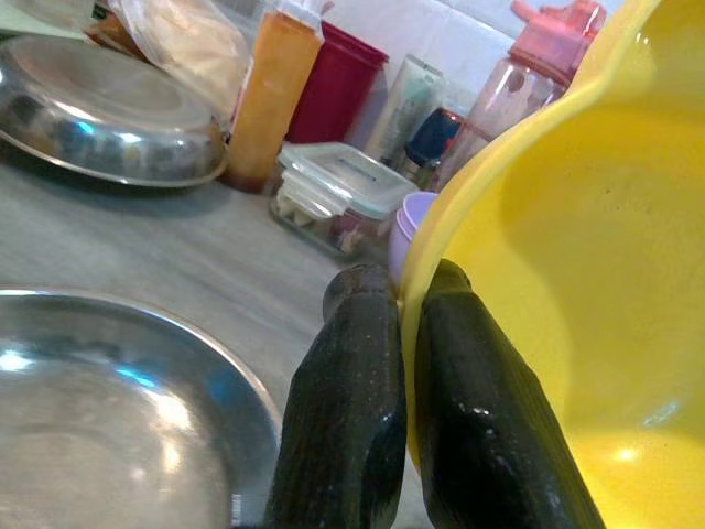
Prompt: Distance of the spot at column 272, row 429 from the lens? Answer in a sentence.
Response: The spot at column 272, row 429 appears at a camera distance of 6.8 inches.

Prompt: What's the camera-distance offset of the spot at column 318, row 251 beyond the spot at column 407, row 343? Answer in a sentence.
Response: The depth of the spot at column 318, row 251 minus the depth of the spot at column 407, row 343 comes out to 11.1 inches.

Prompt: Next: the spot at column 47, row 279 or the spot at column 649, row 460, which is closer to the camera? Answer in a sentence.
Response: Of the spot at column 47, row 279 and the spot at column 649, row 460, the camera is closer to the spot at column 649, row 460.

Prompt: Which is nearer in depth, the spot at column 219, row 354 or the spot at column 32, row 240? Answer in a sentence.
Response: Looking at the spot at column 219, row 354 and the spot at column 32, row 240, what sits nearer the lens is the spot at column 219, row 354.

